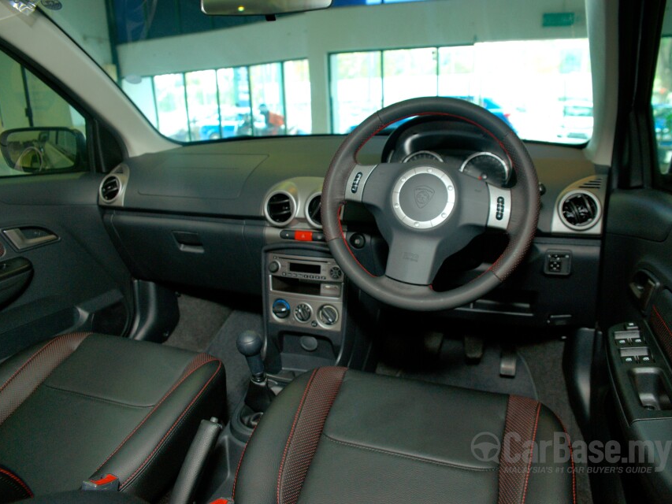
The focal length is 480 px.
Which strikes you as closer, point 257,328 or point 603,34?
point 603,34

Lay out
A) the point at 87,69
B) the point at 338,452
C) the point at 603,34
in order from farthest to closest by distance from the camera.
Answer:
the point at 87,69
the point at 603,34
the point at 338,452

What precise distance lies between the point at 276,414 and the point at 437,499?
0.45 meters

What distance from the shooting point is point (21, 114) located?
2.28 m

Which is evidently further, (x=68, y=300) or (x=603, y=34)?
(x=68, y=300)

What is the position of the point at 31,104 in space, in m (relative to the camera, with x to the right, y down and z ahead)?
(-1.41, -0.69, 2.29)

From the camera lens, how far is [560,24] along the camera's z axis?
2.00 m

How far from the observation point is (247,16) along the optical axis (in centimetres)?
193

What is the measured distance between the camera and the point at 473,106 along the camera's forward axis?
50.4 inches

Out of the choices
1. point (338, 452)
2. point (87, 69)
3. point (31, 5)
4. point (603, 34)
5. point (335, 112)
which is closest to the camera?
point (338, 452)

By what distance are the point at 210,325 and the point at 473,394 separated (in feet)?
6.13

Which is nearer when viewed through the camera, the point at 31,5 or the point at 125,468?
the point at 125,468

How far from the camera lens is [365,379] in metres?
1.40

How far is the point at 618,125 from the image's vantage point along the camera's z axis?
1722 millimetres

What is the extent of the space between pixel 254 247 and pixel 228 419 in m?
0.73

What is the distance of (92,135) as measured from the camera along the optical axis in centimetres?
243

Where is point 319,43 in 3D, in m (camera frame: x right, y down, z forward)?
(-0.15, -1.92, 4.47)

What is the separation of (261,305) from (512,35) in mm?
1903

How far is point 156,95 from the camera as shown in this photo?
272 cm

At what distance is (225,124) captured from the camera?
287 cm

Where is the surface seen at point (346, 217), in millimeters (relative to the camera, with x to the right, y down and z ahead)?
(40, -133, 1875)

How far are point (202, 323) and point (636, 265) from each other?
2.20 metres

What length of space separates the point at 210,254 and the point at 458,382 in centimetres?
132
